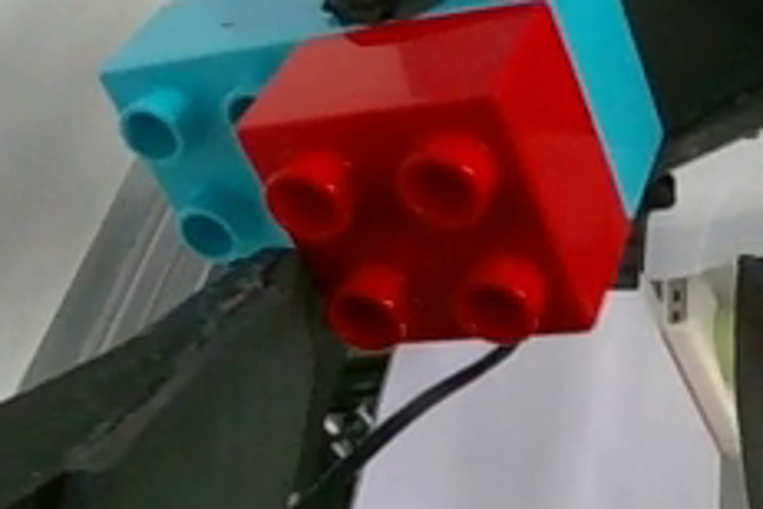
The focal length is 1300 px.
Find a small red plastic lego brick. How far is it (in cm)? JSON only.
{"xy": [427, 150], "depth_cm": 12.7}
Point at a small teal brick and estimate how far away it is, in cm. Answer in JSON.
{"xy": [199, 61], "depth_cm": 15.6}
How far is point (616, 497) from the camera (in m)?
0.823
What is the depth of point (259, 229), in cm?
16.5
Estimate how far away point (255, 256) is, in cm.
14.0
